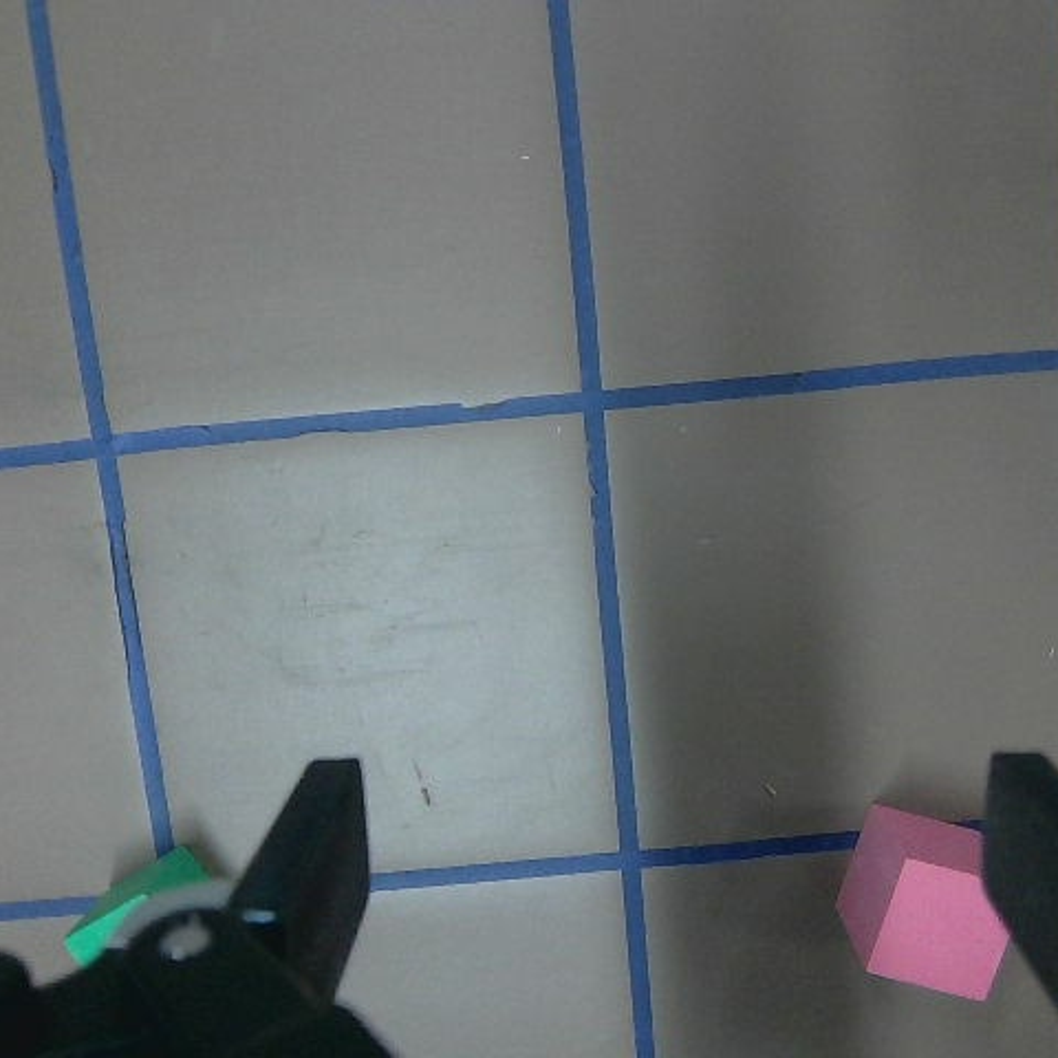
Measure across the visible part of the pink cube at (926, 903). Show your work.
Physical size: about 7.9 cm
Edges: (906, 982), (947, 824)
Size in pixels = sqrt((947 - 906)^2 + (982 - 824)^2) = 163 px
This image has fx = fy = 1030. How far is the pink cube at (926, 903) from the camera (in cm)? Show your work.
Distance = focal length * physical size / size in pixels = 1030 * 7.9 / 163 = 49.9 cm
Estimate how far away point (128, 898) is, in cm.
51.1
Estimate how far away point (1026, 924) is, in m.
0.130
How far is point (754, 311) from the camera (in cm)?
50.0
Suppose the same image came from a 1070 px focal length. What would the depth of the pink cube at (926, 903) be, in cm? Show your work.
Distance = focal length * physical size / size in pixels = 1070 * 7.9 / 163 = 51.9 cm
